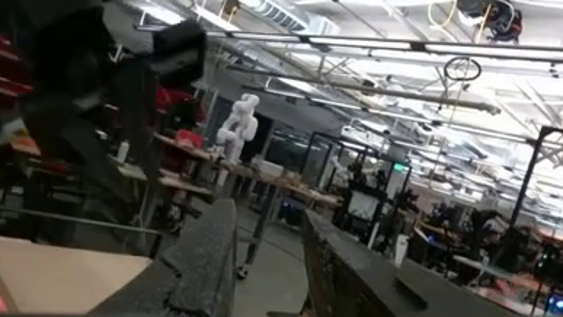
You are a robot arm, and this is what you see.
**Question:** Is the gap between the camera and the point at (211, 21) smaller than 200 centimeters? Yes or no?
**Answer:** no

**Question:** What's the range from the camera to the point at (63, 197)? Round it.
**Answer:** 284 centimeters

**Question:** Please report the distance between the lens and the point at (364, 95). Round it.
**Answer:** 544 centimeters

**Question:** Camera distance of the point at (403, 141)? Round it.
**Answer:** 553 centimeters

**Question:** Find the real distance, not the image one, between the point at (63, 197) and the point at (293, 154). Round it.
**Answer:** 304 centimeters

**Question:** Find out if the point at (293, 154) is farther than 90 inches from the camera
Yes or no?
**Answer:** yes

